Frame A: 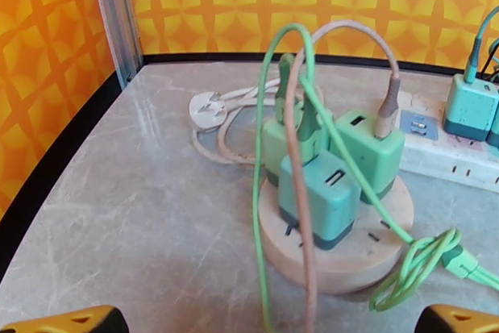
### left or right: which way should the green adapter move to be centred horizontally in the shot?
left

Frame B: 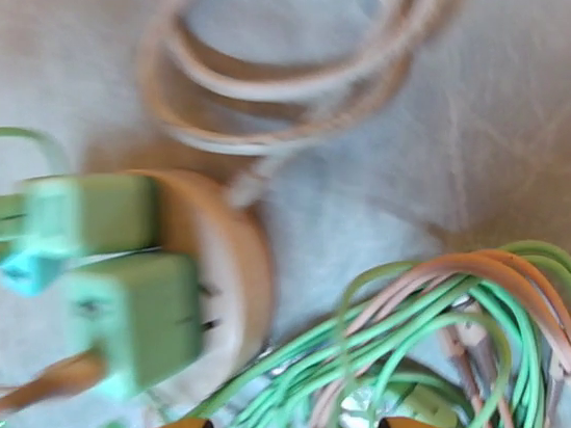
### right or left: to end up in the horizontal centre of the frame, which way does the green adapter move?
right

